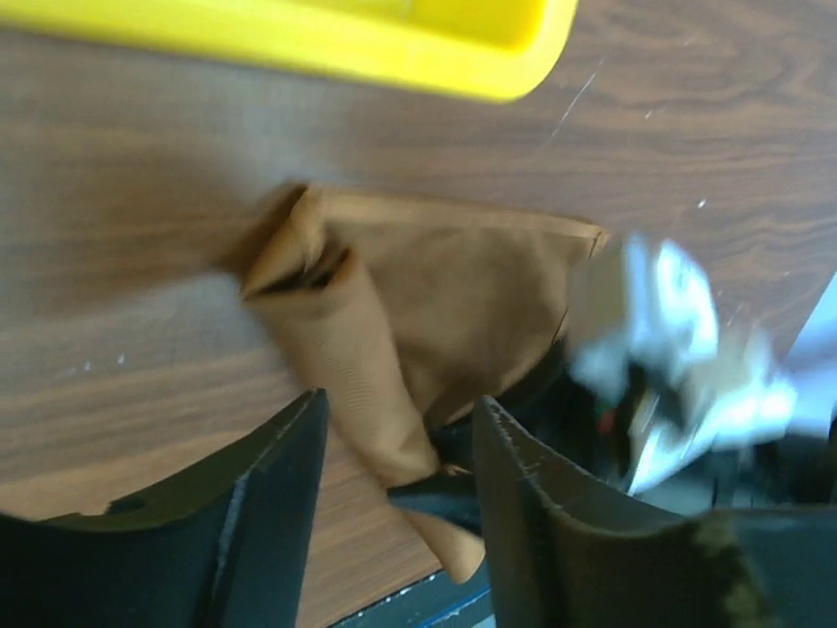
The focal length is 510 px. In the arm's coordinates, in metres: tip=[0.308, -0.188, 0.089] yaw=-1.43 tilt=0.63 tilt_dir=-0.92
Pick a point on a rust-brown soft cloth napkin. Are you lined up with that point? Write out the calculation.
Rust-brown soft cloth napkin: pixel (406, 306)
Going straight down, the gripper lands at: (320, 315)
Error right in the image ≈ 0.050 m
Error up in the image ≈ -0.021 m
Image right, in the arm's axes = (cos(yaw), sin(yaw)) = (cos(-1.43), sin(-1.43)) = (0.140, -0.990)
Image up, in the arm's axes = (-sin(yaw), cos(yaw)) = (0.990, 0.140)
Move = error right * image right + error up * image up = 0.050 * (0.140, -0.990) + (-0.021) * (0.990, 0.140) = (-0.014, -0.052) m
Goal = tip + move = (0.308, -0.188) + (-0.014, -0.052) = (0.294, -0.240) m
Length of the move = sqrt((-0.014)^2 + (-0.052)^2) = 0.054 m
Lined up (within 0.02 m)? 0.054 >= 0.02, so no
